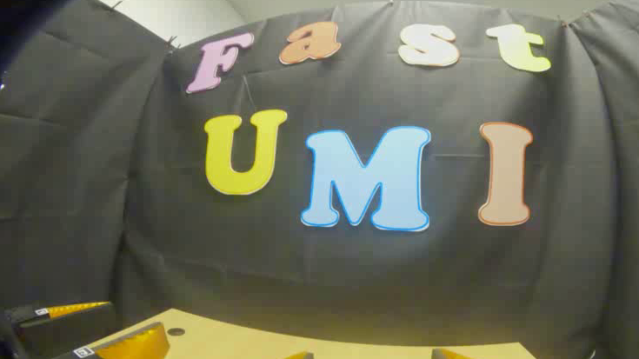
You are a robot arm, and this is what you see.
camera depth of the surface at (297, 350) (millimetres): 582
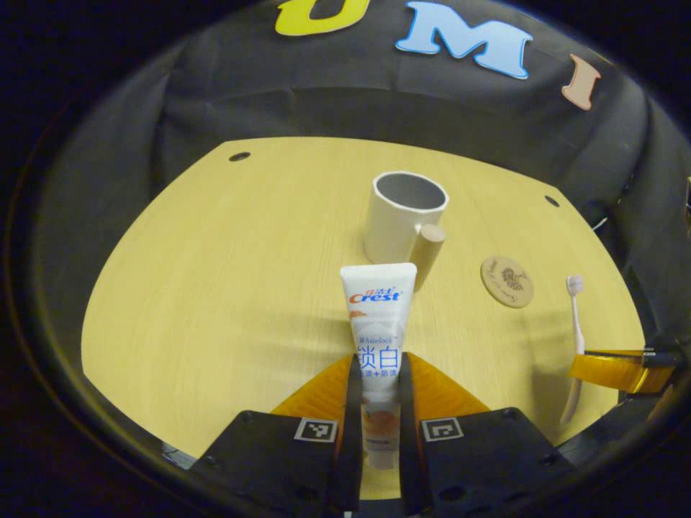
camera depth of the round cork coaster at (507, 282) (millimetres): 272
